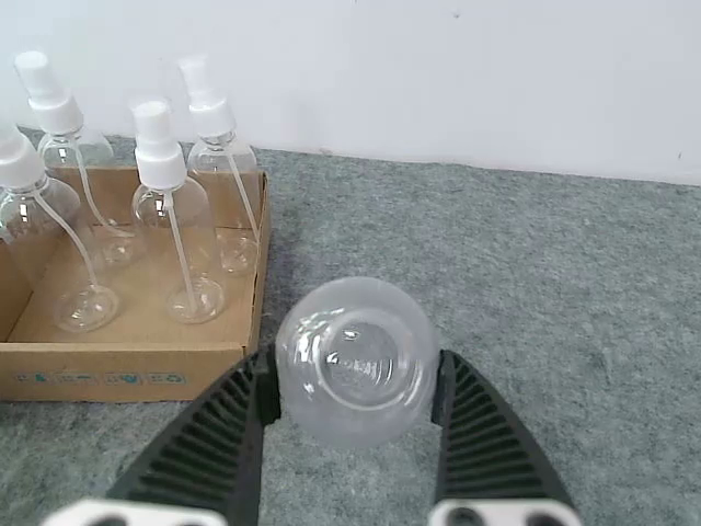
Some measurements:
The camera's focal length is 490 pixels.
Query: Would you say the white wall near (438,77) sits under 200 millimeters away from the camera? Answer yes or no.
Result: no
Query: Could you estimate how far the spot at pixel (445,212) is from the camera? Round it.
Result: 41 centimeters or so.
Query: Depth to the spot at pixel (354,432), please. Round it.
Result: It's roughly 13 centimeters from the lens.
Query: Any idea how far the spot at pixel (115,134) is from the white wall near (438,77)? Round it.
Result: That's roughly 31 centimeters.
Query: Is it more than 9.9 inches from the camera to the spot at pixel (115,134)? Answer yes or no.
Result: yes
